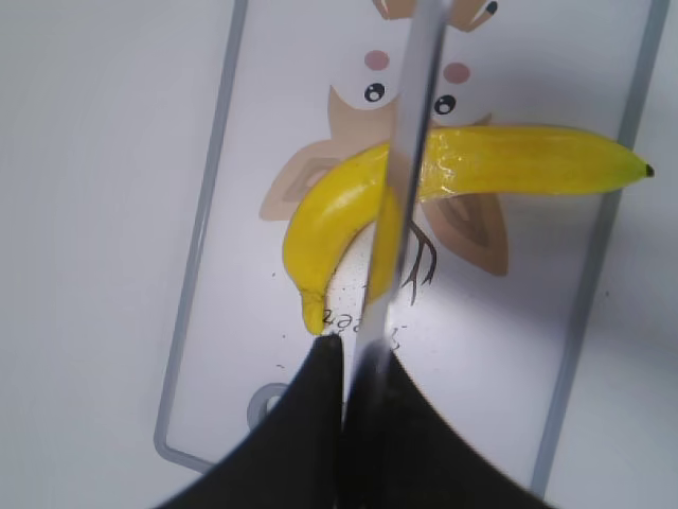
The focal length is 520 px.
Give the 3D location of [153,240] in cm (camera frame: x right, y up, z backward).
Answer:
(-11.6, -0.1, -31.9)

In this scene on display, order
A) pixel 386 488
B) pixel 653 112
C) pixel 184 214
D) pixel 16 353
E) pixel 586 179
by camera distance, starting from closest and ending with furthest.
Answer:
pixel 386 488, pixel 586 179, pixel 653 112, pixel 184 214, pixel 16 353

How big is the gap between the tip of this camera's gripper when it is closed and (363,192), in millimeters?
146

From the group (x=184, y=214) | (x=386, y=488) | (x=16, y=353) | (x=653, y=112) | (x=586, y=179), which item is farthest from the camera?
(x=16, y=353)

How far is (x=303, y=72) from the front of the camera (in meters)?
0.290

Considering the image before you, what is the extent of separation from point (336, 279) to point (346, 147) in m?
0.074

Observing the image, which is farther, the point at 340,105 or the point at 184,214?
the point at 184,214

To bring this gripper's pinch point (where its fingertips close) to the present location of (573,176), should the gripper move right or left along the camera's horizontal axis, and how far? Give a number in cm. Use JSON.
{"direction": "right", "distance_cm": 10.4}

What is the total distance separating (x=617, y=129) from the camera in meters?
0.263

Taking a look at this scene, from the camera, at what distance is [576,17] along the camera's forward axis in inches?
10.35

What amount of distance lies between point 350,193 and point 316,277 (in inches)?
1.97

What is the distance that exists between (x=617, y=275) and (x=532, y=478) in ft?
0.382

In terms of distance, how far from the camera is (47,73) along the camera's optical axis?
32.5 centimetres

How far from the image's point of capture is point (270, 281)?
30.2 centimetres

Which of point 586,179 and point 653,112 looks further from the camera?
point 653,112

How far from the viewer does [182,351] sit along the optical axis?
31.7 cm

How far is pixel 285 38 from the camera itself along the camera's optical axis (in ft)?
0.956

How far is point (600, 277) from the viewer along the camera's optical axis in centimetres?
27.0

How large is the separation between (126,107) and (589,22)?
0.857ft

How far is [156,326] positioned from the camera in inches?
12.69

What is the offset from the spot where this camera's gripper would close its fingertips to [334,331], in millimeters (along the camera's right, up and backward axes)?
(-7, -20, -176)

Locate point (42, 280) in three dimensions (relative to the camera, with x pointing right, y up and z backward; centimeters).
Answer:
(-19.2, -2.6, -33.6)

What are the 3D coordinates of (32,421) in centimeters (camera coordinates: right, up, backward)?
(-20.4, -12.0, -34.6)

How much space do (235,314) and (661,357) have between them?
23.0 cm

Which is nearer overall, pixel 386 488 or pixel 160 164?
pixel 386 488

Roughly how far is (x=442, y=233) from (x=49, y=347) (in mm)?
261

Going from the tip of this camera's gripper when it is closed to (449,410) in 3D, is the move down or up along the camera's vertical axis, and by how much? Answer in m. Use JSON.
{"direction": "down", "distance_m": 0.062}
